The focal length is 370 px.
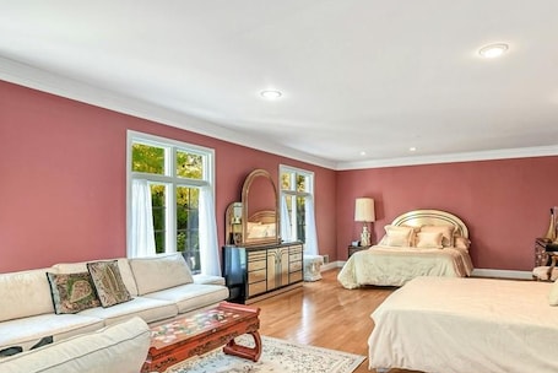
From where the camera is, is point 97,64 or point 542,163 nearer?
point 97,64

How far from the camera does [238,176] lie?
19.0ft

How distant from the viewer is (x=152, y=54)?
10.1ft

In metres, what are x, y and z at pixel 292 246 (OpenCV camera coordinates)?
(0.24, 1.02, 6.19)

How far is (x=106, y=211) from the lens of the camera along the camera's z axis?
398 cm

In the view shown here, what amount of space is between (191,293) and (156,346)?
1302 millimetres

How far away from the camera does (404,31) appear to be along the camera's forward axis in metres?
2.55

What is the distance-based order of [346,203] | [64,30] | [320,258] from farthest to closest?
1. [346,203]
2. [320,258]
3. [64,30]

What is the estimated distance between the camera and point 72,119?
377 centimetres

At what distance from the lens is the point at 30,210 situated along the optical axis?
3.37m

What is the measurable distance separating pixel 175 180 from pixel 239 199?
1231mm

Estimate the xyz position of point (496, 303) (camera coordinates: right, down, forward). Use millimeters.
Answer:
(1706, 920, 2728)

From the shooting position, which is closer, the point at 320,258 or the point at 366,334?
the point at 366,334

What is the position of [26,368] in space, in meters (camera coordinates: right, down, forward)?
(-0.74, 0.54, 1.11)

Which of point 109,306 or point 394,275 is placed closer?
point 109,306

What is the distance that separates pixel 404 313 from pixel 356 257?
11.3 feet

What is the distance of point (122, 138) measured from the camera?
421 cm

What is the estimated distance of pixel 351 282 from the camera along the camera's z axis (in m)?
6.13

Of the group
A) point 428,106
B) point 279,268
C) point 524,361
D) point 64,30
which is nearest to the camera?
point 524,361

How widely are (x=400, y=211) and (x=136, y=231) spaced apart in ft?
18.4

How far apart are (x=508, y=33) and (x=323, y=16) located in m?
1.31

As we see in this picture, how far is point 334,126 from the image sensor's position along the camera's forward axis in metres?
5.32

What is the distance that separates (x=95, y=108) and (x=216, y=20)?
210 centimetres
